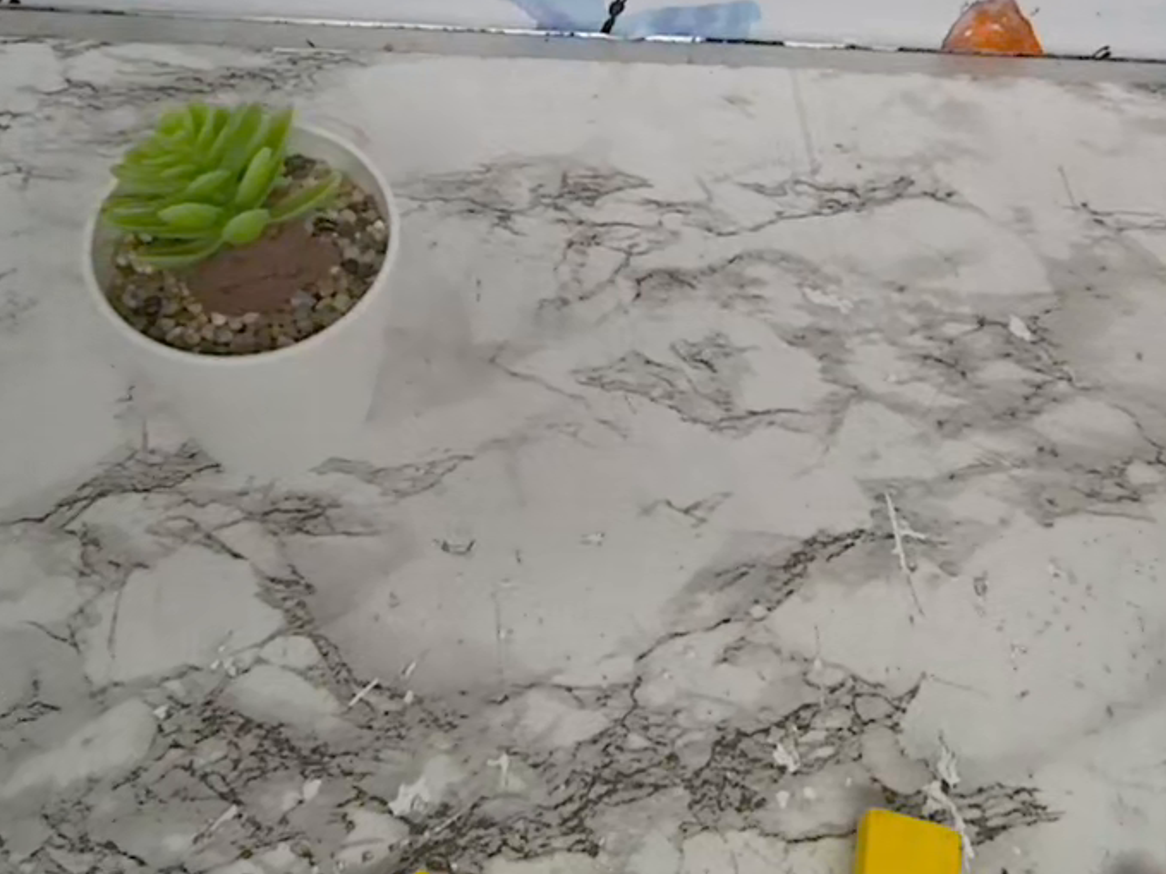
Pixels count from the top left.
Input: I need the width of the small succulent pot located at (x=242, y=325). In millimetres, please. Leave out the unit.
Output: 91
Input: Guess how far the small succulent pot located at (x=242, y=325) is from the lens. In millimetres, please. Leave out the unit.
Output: 344
